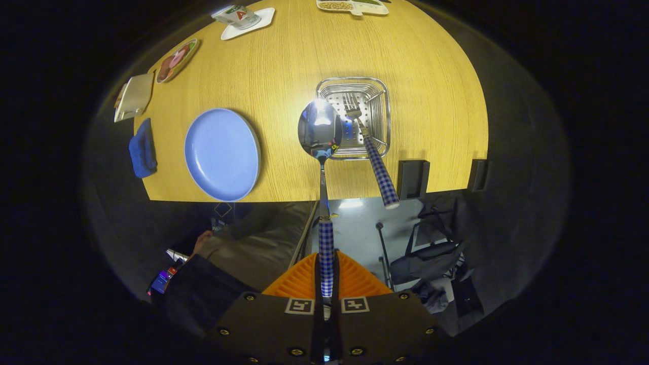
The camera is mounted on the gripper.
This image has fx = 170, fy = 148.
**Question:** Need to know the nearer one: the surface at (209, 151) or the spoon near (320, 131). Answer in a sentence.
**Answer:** Between the surface at (209, 151) and the spoon near (320, 131), the one that comes first in depth is the spoon near (320, 131).

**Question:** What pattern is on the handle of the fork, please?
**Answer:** A blue checked pattern

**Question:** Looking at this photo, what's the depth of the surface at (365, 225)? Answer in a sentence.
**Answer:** The surface at (365, 225) has a depth from the camera of 1.275 m.

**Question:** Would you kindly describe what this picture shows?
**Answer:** A gripper with orange fingers holds a spoon near a wooden table, on which there are a blue plate, a metal basket with a fork resting on it, and several other items.

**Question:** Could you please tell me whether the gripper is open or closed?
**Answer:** Closed, around a handle

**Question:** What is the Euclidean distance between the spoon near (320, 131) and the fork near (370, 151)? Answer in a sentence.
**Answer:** The spoon near (320, 131) and the fork near (370, 151) are 0.057 m apart.

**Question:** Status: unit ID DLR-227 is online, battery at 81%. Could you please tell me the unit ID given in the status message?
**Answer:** DLR-227

